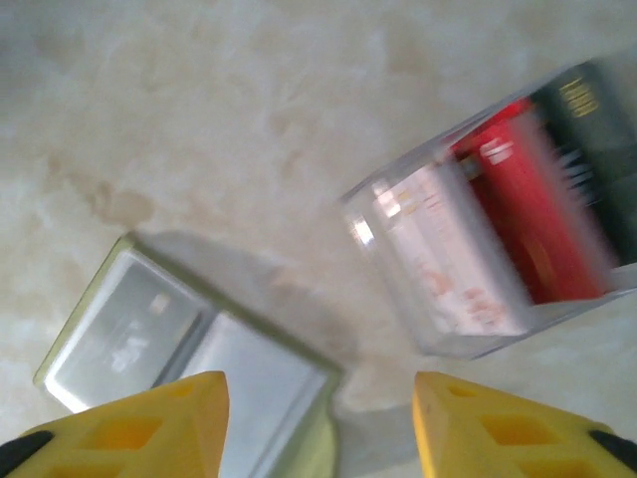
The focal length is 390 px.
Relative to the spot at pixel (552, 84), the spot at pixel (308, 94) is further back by 7 cm.
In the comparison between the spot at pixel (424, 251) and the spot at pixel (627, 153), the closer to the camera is the spot at pixel (627, 153).
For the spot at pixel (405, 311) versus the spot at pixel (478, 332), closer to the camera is the spot at pixel (478, 332).
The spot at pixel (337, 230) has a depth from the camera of 23 cm.
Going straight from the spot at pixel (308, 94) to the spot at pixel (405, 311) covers 14 cm.
